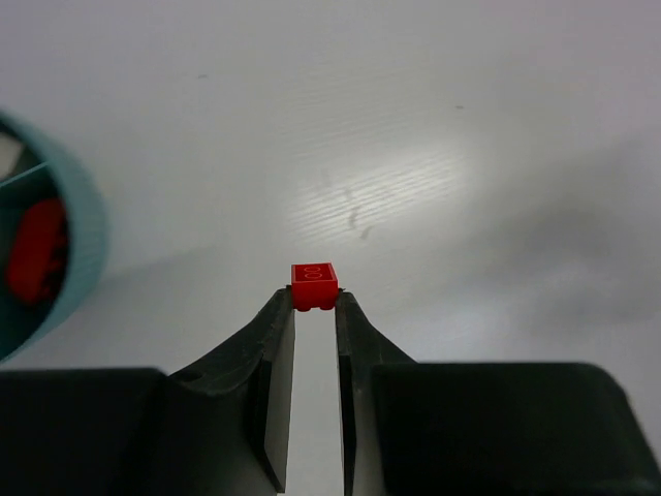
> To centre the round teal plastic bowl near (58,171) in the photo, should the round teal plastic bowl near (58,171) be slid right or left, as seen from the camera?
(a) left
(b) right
(b) right
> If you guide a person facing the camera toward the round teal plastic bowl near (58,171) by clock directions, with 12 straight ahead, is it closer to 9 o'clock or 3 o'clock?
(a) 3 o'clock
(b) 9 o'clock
(a) 3 o'clock
